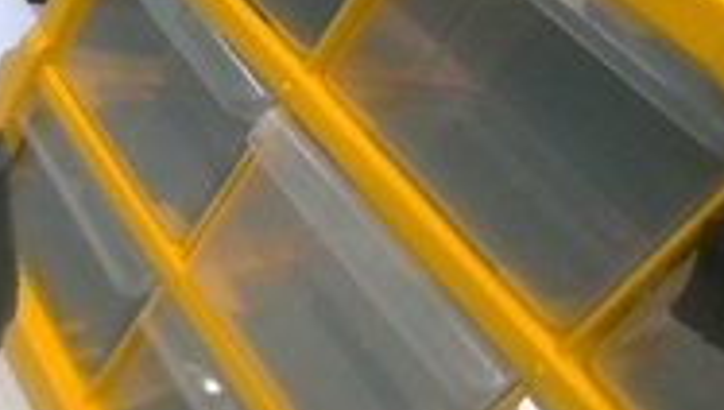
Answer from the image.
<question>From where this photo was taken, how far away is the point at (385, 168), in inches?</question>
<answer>10.7 in</answer>
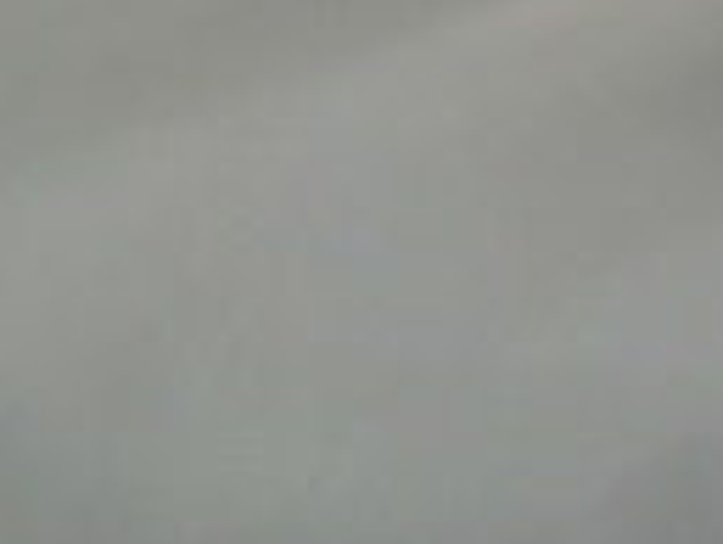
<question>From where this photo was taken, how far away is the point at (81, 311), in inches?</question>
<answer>7.4 in</answer>
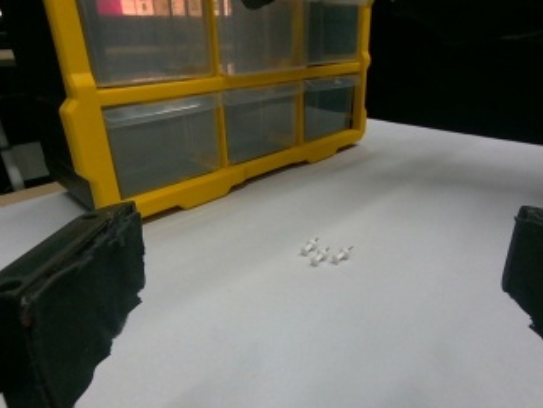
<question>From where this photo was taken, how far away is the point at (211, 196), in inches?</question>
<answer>15.2 in</answer>
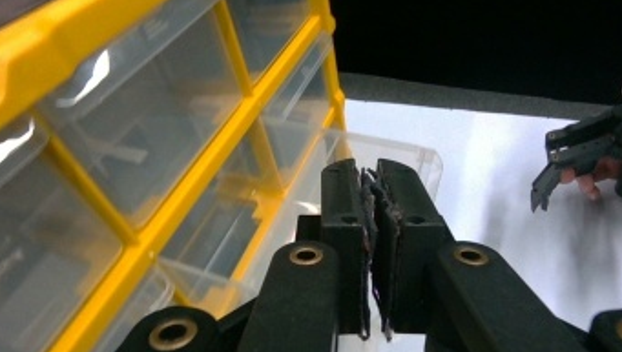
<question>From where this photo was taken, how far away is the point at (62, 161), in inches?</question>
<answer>6.0 in</answer>
